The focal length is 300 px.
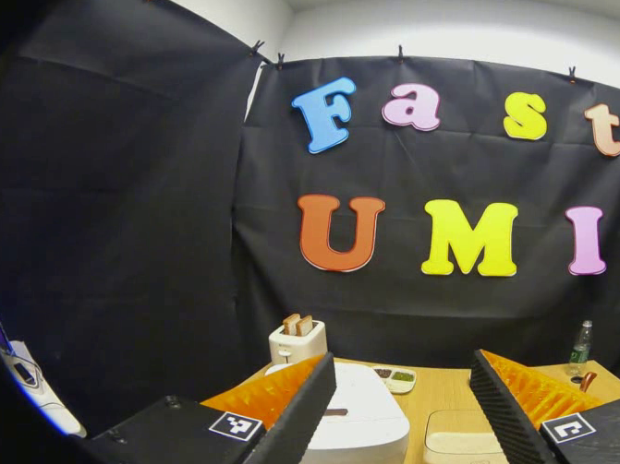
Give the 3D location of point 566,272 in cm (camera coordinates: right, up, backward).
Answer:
(85.7, -17.1, -71.7)

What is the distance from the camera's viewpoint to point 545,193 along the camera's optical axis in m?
0.78

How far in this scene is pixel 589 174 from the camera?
2.268 ft

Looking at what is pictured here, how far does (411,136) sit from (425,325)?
0.77 m

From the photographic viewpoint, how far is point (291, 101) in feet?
3.69

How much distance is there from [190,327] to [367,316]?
24.38 inches

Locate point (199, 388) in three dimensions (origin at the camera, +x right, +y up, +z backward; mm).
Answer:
(-461, -611, -876)

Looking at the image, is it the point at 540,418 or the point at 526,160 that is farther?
the point at 526,160

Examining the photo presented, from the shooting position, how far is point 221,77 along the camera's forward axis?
3.114ft

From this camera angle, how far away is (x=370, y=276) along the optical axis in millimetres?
990

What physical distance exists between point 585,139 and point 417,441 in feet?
4.13

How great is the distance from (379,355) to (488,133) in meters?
1.00

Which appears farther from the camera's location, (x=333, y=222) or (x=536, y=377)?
(x=333, y=222)

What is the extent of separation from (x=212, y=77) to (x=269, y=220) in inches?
25.47

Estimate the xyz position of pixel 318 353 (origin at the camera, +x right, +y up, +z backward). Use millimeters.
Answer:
(0, -407, -817)

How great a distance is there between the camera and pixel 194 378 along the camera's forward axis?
0.87 m

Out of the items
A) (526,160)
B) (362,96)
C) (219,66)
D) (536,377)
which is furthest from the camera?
(362,96)

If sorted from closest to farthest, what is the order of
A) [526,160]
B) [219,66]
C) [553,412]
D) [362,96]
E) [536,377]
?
[553,412] → [536,377] → [526,160] → [219,66] → [362,96]

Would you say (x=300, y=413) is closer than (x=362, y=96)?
Yes

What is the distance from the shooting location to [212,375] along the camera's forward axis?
940mm

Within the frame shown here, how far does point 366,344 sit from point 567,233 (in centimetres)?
85.7

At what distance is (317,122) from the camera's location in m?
1.09

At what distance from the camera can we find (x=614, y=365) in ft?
1.69
